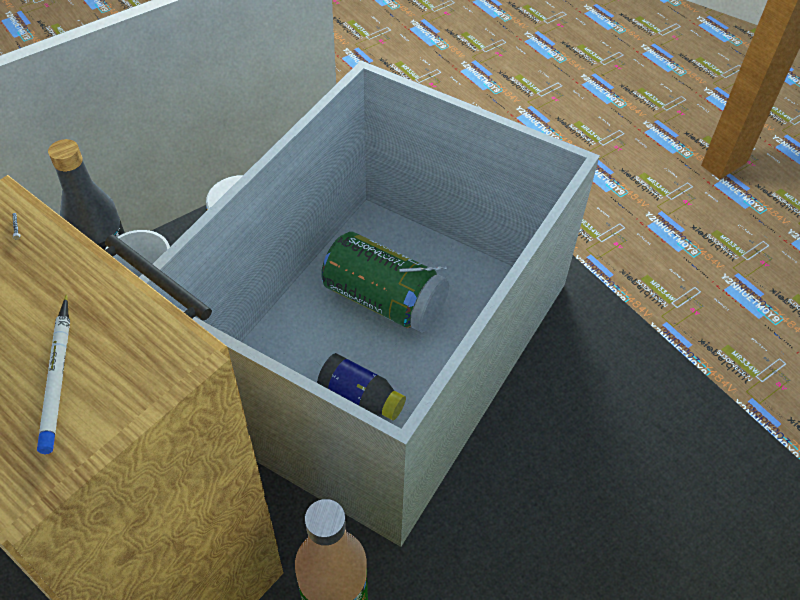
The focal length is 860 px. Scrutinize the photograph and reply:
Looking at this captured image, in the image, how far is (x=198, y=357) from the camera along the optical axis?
0.552 meters

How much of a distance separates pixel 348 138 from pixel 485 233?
0.680ft

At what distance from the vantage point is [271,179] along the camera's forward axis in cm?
91.7

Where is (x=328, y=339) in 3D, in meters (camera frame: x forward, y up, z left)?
(1.025, -0.047, 0.085)

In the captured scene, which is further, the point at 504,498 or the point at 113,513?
the point at 504,498

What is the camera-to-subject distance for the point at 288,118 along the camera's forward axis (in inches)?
57.77

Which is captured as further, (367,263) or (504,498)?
(367,263)

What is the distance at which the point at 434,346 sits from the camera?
102.2 cm

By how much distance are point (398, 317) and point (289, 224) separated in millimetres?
166

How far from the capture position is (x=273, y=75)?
1.383 meters

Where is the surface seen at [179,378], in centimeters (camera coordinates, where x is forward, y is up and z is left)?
(54.2, -4.9, 13.9)

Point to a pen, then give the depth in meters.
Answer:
[54,381], 0.529 meters

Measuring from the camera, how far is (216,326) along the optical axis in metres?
0.950

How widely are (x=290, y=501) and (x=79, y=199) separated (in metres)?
0.393

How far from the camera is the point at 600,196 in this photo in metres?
2.270

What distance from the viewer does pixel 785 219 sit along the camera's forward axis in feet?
7.320

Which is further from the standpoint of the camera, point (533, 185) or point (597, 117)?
point (597, 117)

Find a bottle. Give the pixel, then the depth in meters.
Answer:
[361, 386], 0.938 meters

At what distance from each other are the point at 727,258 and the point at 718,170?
0.943ft
